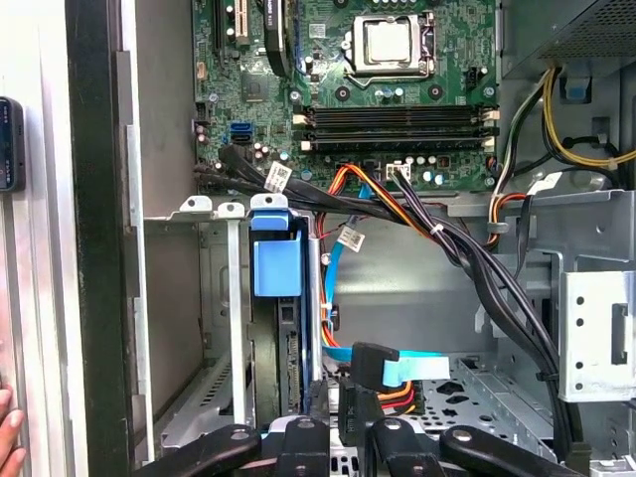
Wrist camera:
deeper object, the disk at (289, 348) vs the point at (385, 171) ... the point at (385, 171)
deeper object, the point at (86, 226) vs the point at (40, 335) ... the point at (40, 335)
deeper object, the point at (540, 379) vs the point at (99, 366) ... the point at (540, 379)
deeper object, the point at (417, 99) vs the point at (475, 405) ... the point at (417, 99)
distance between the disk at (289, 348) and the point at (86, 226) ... 10.6 cm
